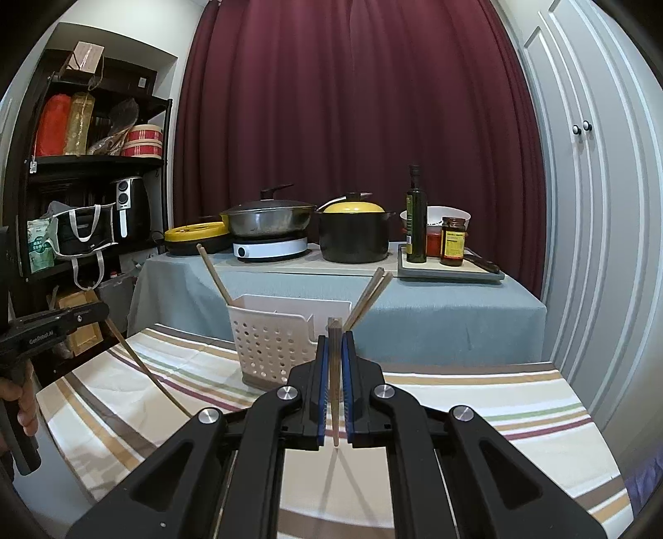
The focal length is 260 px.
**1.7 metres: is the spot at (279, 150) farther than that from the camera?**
No.

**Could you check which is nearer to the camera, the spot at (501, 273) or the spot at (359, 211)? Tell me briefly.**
The spot at (501, 273) is the nearer one.

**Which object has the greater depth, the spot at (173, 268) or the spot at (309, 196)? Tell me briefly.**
Looks like the spot at (309, 196).

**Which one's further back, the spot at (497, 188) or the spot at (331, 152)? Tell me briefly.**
Looks like the spot at (331, 152).

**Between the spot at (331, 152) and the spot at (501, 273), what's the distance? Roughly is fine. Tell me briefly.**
~0.86 metres

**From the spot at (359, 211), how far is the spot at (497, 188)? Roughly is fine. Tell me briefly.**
0.63 metres or so.

